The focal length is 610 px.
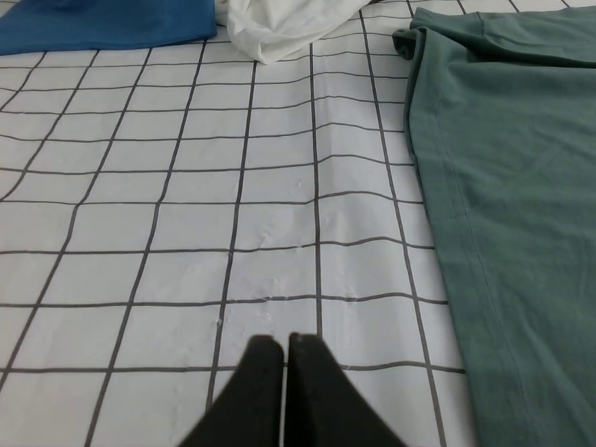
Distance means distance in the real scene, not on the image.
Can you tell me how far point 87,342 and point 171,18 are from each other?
352 mm

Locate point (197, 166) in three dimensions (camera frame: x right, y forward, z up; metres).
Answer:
(-0.066, 0.401, 0.038)

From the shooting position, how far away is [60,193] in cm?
37.5

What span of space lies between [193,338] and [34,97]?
0.28 meters

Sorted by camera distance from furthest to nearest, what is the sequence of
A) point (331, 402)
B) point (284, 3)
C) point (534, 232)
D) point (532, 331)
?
point (284, 3), point (534, 232), point (532, 331), point (331, 402)

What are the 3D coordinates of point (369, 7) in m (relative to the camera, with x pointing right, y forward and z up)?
(0.070, 0.607, 0.212)

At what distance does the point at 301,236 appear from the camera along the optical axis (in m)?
0.35

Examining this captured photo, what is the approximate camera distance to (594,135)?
0.42m

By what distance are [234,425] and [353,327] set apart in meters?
0.22

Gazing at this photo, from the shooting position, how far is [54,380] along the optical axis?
0.891 ft

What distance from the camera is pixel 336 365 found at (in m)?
0.10

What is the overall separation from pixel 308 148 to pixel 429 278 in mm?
138

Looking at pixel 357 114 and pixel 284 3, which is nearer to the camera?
pixel 357 114

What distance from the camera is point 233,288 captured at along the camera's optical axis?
0.32m

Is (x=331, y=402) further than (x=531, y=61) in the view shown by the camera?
No

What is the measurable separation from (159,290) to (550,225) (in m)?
0.22

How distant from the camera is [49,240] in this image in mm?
342

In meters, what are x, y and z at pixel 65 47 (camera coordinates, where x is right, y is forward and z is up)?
(-0.205, 0.534, 0.155)

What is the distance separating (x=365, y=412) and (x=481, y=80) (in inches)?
16.65

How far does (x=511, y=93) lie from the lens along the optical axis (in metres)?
0.47

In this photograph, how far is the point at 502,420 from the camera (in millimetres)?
258

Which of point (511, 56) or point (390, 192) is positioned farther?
point (511, 56)

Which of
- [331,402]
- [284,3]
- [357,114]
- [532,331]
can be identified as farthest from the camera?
[284,3]
